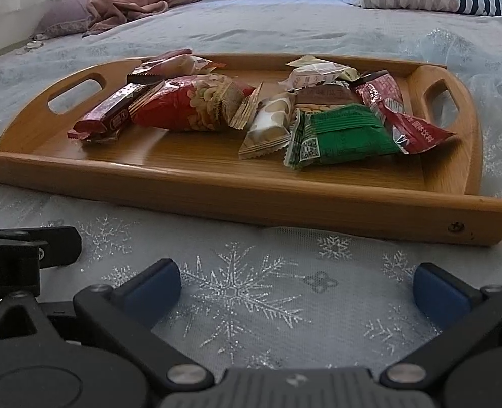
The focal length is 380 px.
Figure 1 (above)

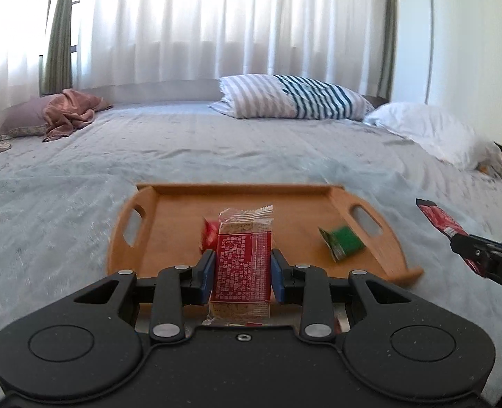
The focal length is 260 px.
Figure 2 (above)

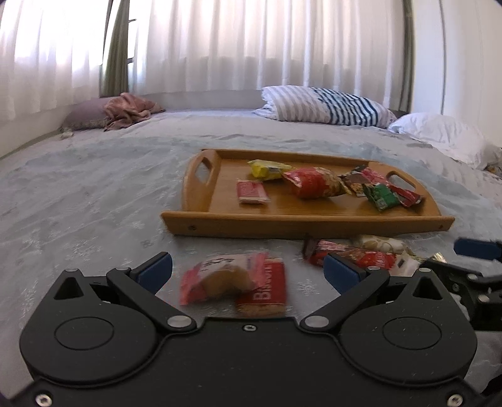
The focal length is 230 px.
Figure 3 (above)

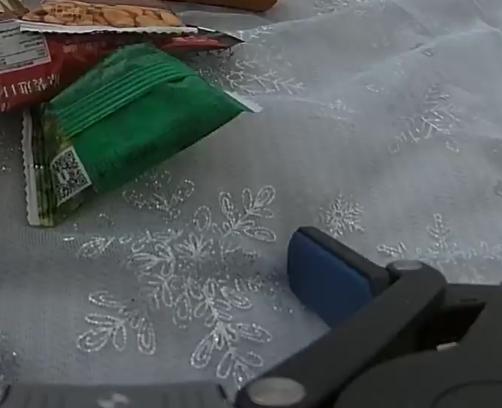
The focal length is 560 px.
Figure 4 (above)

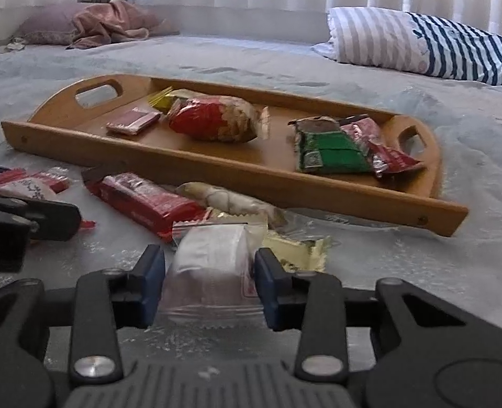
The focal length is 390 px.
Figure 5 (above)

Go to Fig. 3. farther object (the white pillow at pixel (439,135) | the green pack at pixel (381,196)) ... the white pillow
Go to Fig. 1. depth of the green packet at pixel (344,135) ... 8.3in
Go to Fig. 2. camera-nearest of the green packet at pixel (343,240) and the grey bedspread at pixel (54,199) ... the green packet
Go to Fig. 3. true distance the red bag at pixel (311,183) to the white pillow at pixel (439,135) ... 48.7in
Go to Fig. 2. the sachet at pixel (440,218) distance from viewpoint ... 9.1in
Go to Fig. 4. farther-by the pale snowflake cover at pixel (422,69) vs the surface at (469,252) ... 2.4in
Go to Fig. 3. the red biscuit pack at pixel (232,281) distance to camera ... 6.0in
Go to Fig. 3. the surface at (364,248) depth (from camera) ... 8.1in
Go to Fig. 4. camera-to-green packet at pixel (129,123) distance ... 5.9in
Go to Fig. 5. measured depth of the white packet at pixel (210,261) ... 5.4in
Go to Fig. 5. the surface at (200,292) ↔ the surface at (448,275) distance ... 5.7in
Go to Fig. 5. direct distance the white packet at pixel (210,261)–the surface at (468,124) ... 15.9in
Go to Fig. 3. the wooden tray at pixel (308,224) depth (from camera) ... 8.9in
